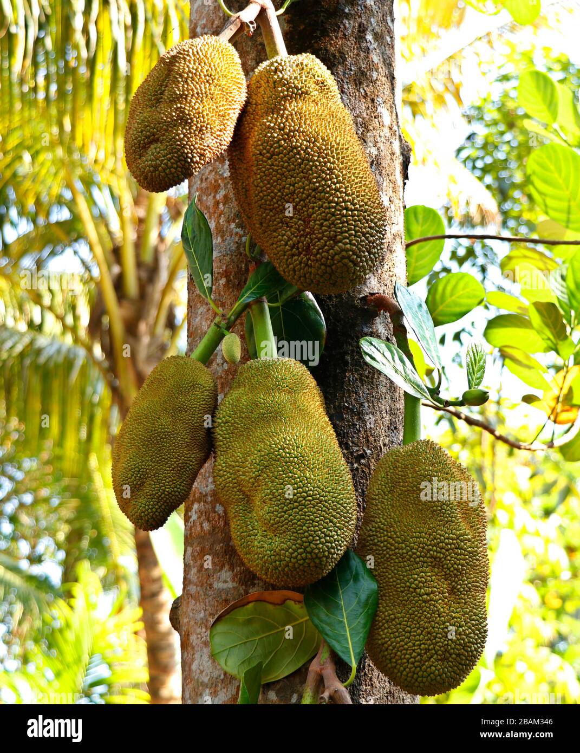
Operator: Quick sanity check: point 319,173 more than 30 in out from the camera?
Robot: yes
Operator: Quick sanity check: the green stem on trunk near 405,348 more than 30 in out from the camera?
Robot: yes
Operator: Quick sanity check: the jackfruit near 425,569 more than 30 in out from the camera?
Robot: yes
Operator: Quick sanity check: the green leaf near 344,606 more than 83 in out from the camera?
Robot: no
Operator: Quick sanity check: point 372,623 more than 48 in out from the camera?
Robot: yes
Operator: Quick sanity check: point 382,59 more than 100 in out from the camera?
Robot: no
